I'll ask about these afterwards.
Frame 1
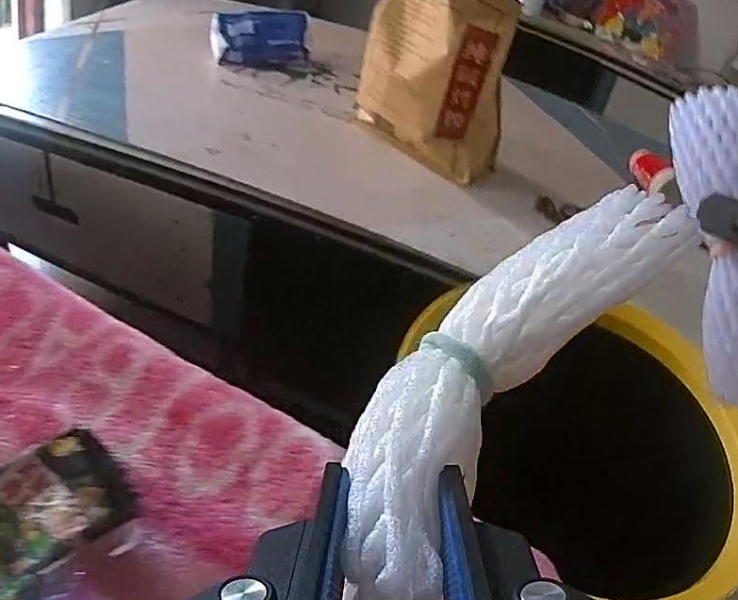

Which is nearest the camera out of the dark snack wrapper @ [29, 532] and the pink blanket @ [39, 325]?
dark snack wrapper
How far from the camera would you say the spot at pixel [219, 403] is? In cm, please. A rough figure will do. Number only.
23
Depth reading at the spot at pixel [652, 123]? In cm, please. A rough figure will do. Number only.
162
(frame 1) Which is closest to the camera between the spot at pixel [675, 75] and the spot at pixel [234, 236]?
spot at pixel [234, 236]
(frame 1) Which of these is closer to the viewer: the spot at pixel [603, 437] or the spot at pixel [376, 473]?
spot at pixel [376, 473]
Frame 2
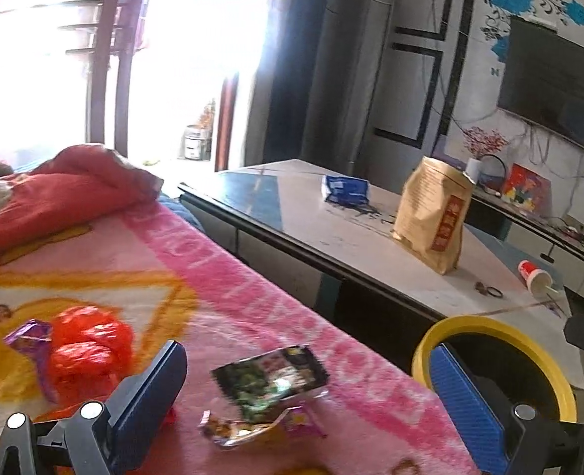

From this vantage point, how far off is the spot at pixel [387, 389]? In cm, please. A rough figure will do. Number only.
23
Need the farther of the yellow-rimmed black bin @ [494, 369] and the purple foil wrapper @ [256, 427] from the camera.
yellow-rimmed black bin
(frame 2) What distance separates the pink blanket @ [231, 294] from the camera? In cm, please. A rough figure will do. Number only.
31
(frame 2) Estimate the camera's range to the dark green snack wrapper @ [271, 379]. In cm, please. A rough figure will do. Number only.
21
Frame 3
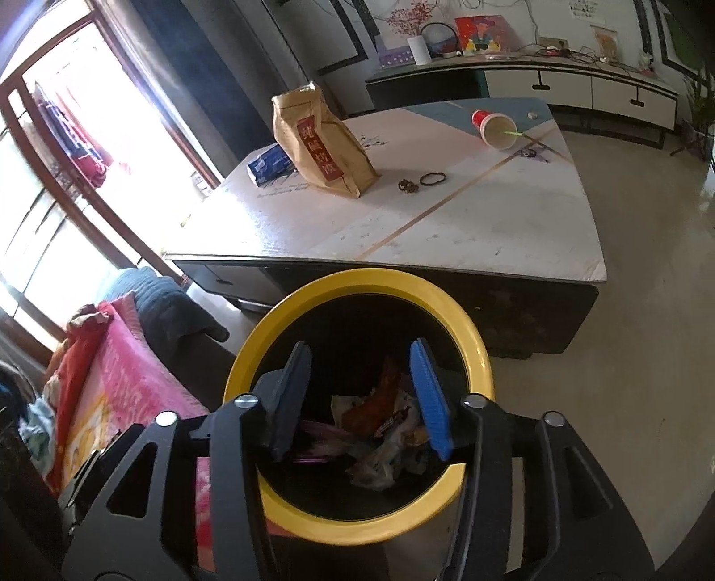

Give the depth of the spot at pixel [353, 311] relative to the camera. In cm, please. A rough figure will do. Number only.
32
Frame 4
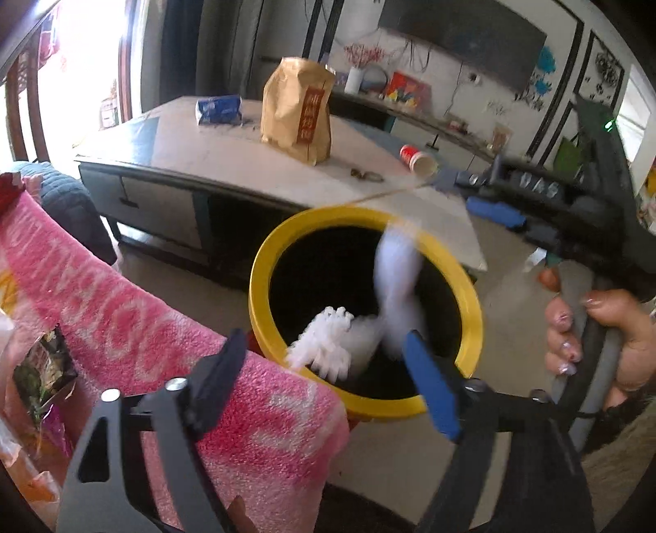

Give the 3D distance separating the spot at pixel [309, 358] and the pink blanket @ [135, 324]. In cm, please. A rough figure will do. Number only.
14
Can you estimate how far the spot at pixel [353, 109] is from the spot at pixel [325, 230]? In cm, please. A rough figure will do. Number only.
152
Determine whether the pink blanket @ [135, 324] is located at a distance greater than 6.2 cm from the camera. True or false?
true
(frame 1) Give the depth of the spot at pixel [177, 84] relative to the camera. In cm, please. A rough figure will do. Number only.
78
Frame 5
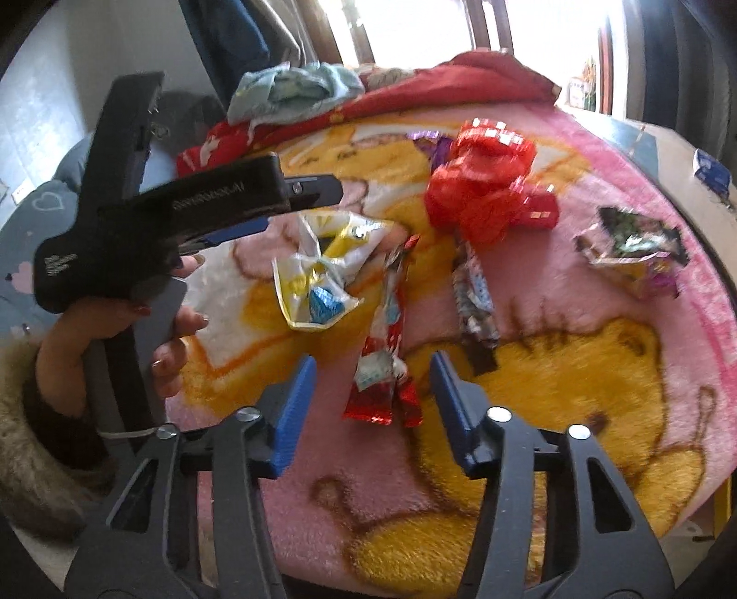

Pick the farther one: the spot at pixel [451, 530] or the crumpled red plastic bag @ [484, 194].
crumpled red plastic bag @ [484, 194]
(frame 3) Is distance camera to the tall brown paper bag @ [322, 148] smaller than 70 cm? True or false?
true
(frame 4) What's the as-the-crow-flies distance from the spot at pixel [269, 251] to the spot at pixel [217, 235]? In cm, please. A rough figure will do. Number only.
39
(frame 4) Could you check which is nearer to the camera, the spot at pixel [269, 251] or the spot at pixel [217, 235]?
spot at pixel [269, 251]
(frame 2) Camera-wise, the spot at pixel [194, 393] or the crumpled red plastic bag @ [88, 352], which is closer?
crumpled red plastic bag @ [88, 352]
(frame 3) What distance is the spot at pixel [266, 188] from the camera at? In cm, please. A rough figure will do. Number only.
79
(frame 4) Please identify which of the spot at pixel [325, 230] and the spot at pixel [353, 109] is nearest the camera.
spot at pixel [325, 230]
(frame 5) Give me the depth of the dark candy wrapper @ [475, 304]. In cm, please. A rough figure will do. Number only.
13
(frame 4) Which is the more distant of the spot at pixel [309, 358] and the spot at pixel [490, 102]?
spot at pixel [490, 102]
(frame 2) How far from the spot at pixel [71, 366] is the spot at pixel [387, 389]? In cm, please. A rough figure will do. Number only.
24
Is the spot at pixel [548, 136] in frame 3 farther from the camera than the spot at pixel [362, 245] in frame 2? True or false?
false
